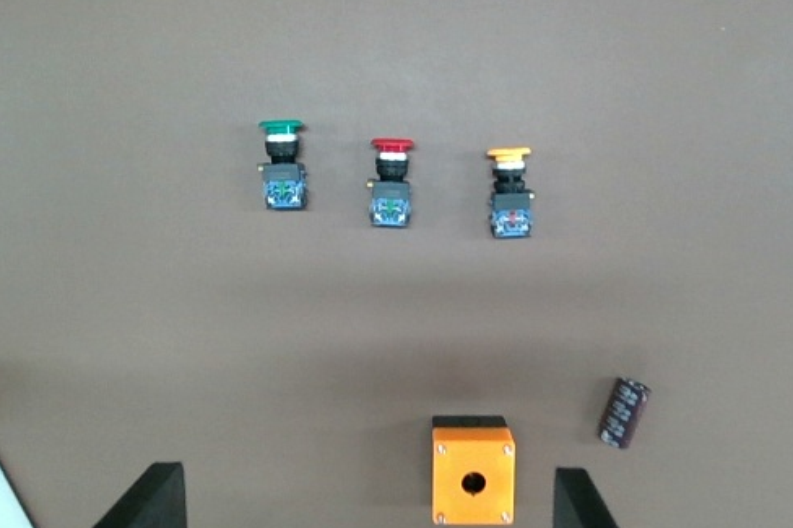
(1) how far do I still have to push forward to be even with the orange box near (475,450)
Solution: Roughly 0.374 meters
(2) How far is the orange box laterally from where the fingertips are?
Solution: Right 0.066 meters
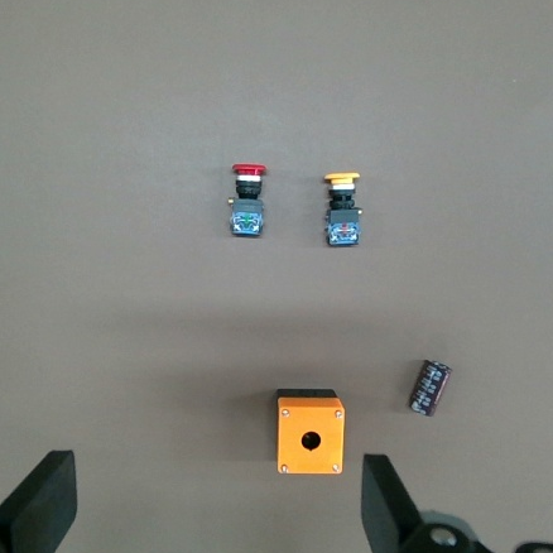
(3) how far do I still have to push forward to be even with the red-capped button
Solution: Roughly 0.391 meters
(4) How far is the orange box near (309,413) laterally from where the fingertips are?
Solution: Right 0.074 meters
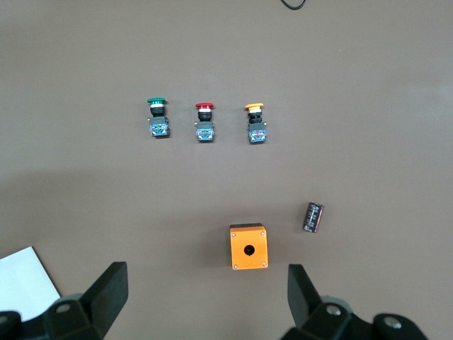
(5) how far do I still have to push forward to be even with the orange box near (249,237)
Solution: Roughly 0.374 meters
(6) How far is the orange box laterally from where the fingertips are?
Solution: Right 0.057 meters
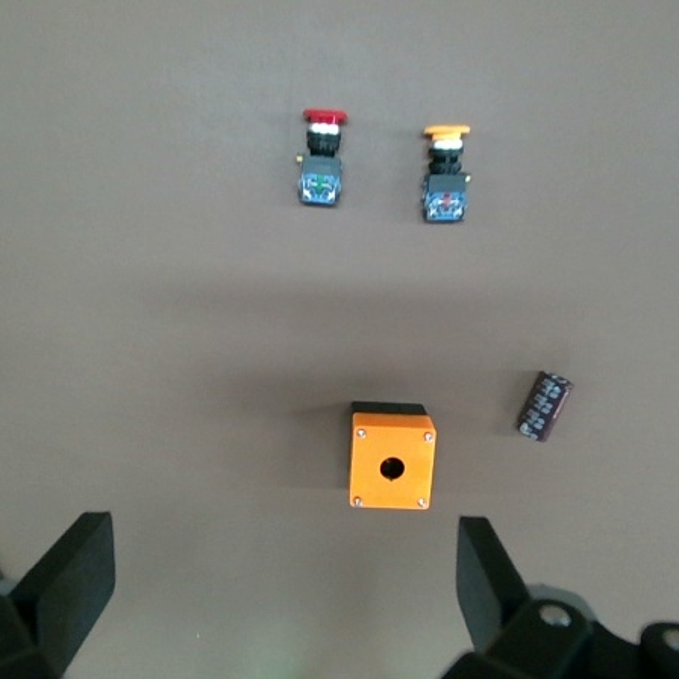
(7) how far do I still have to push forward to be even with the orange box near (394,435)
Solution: Roughly 0.342 meters
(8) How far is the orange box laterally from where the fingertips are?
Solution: Right 0.071 meters
